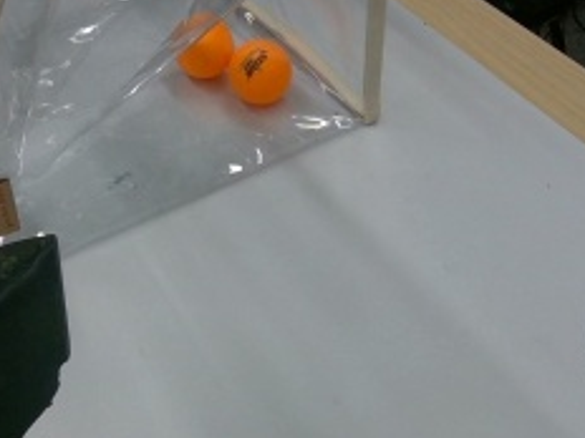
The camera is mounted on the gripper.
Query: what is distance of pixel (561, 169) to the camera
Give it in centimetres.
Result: approx. 33.8 cm
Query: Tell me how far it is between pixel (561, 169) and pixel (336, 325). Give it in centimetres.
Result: approx. 18.0 cm
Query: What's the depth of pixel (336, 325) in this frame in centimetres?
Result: approx. 26.6 cm
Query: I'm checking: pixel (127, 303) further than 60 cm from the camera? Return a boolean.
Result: false
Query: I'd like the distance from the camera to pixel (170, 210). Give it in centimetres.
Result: approx. 30.2 cm
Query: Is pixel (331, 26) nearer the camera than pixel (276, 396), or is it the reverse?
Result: pixel (276, 396)
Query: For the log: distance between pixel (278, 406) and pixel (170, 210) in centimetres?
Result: approx. 12.4 cm
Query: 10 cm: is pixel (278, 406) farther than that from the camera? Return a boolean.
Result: true
